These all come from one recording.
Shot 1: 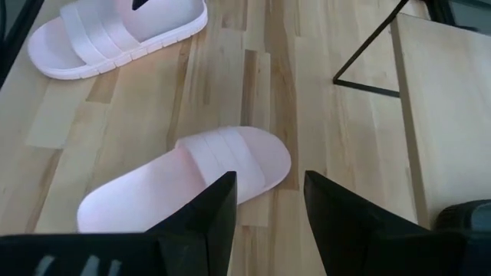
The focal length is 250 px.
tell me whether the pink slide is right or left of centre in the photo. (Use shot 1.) left
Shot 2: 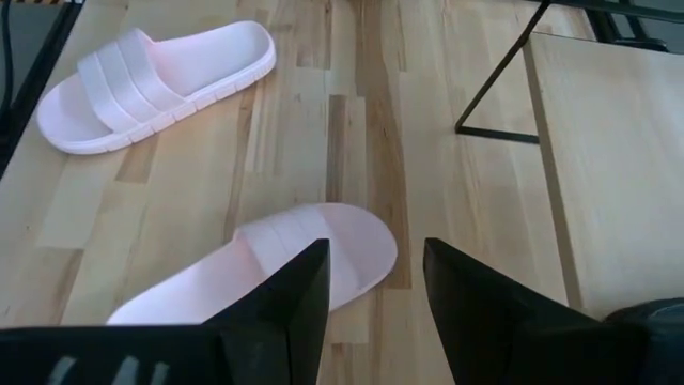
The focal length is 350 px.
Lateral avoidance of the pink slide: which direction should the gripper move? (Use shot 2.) right
